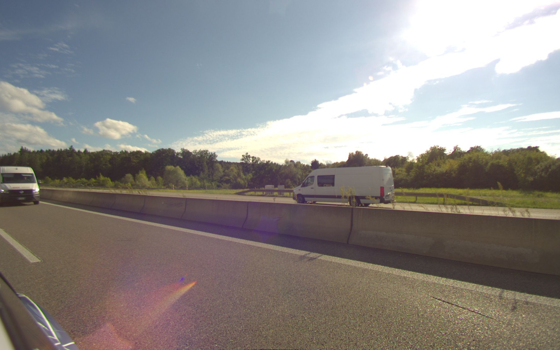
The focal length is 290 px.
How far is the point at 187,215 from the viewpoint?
10874 mm

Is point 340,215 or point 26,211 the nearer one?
point 340,215

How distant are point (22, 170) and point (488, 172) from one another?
51291 millimetres

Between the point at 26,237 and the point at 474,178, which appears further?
the point at 474,178

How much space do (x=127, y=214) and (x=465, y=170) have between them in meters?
48.3

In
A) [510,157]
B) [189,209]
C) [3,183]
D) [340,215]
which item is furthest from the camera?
[510,157]

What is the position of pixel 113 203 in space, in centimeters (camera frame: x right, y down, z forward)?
(-885, 158, 1586)

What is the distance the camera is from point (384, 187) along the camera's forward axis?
17.3m

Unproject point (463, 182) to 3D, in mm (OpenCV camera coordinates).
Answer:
(29324, 1251, 45559)

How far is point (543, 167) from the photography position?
108 feet

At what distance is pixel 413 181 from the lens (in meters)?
16.3

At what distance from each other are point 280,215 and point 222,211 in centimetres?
253

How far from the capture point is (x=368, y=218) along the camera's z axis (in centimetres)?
637

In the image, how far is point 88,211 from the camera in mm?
14385

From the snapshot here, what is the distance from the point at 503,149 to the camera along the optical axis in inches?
1699

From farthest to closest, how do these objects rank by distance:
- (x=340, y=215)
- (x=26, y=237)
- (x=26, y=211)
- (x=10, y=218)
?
1. (x=26, y=211)
2. (x=10, y=218)
3. (x=26, y=237)
4. (x=340, y=215)

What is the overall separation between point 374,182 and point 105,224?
1420 cm

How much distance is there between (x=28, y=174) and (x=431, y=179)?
26.9m

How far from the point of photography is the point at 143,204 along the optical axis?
44.4 ft

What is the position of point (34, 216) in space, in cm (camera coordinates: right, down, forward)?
(-1065, 182, 1286)

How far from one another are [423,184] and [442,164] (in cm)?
4626

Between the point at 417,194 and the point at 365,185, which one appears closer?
the point at 417,194

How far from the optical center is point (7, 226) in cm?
996
